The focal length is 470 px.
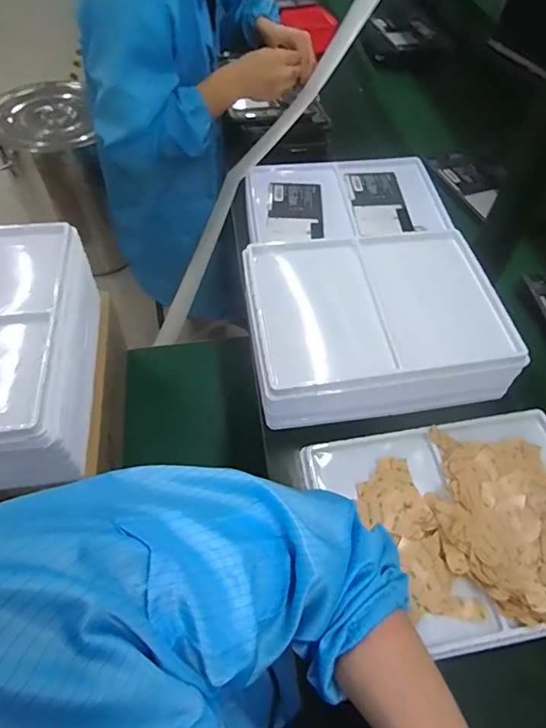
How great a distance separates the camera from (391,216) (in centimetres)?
78.9

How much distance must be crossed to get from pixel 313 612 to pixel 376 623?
4.3cm

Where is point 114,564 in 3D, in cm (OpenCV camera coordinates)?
(-6.7, 8.5, 20.0)

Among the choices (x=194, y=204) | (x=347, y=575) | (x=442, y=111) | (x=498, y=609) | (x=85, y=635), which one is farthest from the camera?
(x=442, y=111)

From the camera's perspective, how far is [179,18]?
757 millimetres

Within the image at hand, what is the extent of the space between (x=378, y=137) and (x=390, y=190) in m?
0.66

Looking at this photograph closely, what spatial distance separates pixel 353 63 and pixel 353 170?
1.947ft

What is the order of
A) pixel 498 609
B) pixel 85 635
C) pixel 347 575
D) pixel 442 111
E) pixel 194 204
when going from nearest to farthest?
pixel 85 635 → pixel 347 575 → pixel 498 609 → pixel 194 204 → pixel 442 111

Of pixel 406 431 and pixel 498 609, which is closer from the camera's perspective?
pixel 498 609

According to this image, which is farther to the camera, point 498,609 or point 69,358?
point 69,358

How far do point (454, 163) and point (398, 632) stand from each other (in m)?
0.93

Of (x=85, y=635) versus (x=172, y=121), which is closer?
(x=85, y=635)

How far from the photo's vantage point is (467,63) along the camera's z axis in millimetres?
1223

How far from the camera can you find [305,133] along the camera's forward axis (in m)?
0.93

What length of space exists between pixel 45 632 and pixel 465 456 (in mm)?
514

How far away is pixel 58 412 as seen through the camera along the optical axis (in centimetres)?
55.0

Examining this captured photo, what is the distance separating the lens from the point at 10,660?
0.503ft

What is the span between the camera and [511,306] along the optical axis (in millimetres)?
738

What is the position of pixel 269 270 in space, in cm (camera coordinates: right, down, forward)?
(-0.5, -13.1, 65.6)

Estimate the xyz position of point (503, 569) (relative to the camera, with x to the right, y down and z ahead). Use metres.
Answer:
(0.246, 0.219, 0.492)

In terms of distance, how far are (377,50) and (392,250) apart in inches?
33.86

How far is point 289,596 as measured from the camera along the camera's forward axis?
0.31 metres

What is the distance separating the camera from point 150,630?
212 millimetres
